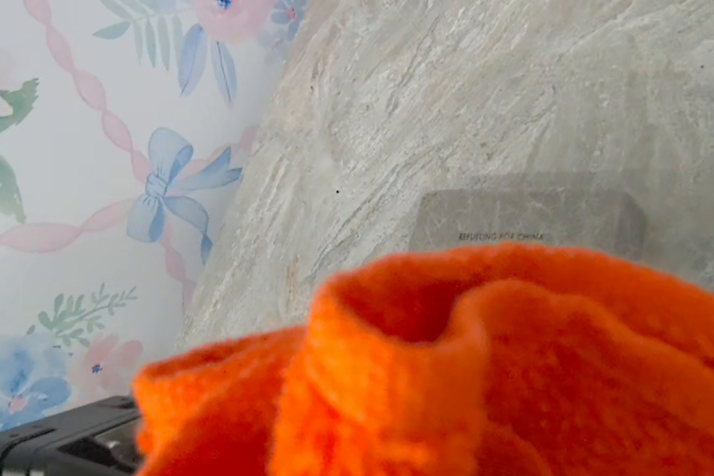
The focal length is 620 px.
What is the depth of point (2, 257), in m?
0.721
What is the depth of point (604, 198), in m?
0.365
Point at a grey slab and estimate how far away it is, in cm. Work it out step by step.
Location: (527, 219)
Edge pixels: (415, 214), (649, 223)
Size in the image = √((649 - 415)² + (223 - 214)²) = 234 px
Actual size ≈ 16.3 cm
Distance from the camera = focal length · actual size / size in the image = 620 · 16.3 / 234 = 43.2 cm
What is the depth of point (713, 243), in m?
0.343
